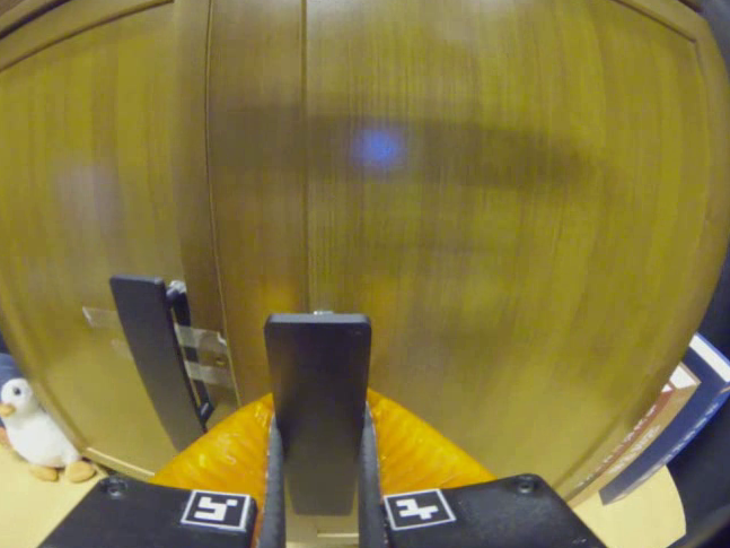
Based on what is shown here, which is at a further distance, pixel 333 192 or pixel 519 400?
pixel 519 400

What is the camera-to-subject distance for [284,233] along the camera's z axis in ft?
0.448

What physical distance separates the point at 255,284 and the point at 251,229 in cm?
2.7

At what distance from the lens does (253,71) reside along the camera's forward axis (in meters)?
0.110

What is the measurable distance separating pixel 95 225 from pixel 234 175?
0.108 m

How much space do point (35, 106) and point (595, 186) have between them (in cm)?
30.3

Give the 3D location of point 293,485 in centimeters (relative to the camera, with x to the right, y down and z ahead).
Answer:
(-2.5, 9.8, 12.1)

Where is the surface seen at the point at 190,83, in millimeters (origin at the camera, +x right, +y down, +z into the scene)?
(-68, -87, 114)

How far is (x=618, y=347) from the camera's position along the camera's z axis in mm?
152

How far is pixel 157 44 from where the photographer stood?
11.9 cm

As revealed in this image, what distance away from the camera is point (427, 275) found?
140 millimetres

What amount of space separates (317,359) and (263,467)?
4.0 cm

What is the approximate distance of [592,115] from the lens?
0.352 ft

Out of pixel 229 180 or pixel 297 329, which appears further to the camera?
pixel 229 180

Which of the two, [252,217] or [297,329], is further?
[252,217]

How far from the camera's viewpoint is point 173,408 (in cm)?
16.5

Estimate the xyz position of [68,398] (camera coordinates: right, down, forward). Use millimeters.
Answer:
(-281, 145, 242)

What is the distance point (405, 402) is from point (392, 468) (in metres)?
0.086

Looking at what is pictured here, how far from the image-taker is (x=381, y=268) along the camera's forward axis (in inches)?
5.51

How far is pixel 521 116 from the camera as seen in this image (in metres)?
0.111

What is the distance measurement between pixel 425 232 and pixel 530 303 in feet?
0.194
